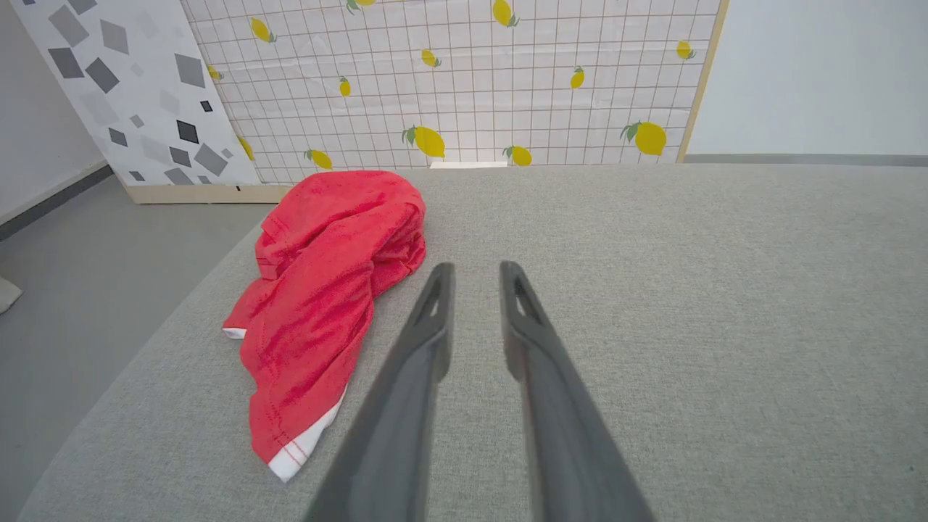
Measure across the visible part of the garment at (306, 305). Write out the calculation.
Actual size: about 24.6 cm
Edges: (249, 407), (382, 171)
Apparent size = sqrt((382 - 249)^2 + (407 - 171)^2) = 271 px
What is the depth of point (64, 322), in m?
0.868
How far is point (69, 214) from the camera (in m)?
1.305
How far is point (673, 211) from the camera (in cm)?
37.6
